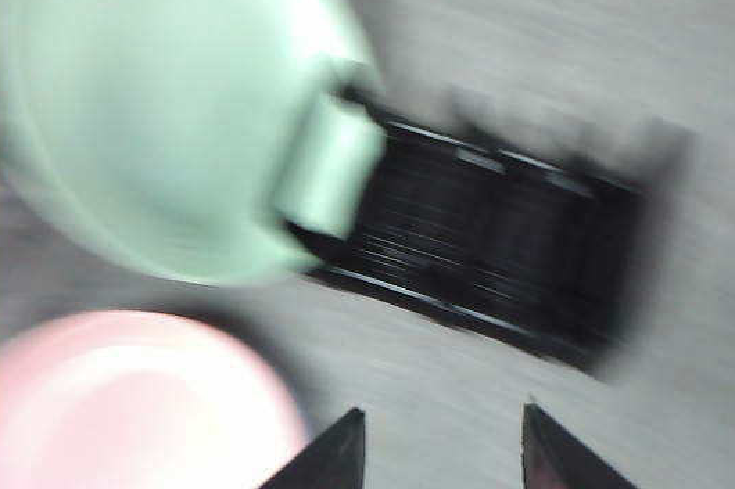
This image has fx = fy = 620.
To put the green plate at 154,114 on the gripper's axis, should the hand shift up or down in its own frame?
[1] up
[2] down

[1]

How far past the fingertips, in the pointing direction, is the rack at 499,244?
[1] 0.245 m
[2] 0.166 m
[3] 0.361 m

[1]

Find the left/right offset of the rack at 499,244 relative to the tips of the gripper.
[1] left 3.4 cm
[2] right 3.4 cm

[2]

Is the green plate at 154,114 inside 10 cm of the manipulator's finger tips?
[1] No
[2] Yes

[1]

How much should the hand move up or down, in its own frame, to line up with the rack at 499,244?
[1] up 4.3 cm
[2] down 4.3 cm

[2]

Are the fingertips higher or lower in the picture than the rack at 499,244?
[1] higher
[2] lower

[2]

